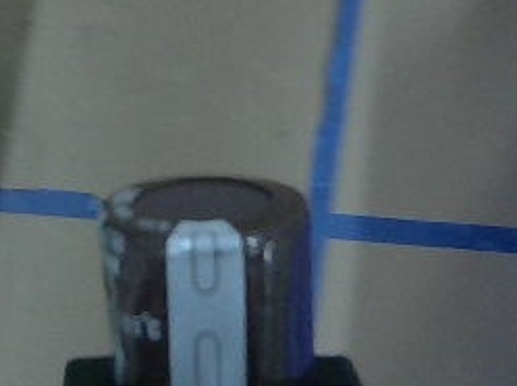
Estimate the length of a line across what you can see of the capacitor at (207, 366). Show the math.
True size ≈ 2.7 cm
Opposite edges: (115, 368), (310, 364)
Size in pixels = √((310 − 115)² + (368 − 364)²) = 195 px
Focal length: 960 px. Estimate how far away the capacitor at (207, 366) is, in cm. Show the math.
Distance = focal length × true size / size in pixels = 960 × 2.7 / 195 = 13.3 cm
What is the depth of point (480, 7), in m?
0.341
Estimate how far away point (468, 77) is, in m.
0.345
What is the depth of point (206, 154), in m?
0.344
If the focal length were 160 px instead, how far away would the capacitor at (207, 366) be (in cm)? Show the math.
Distance = focal length × true size / size in pixels = 160 × 2.7 / 195 = 2.2 cm
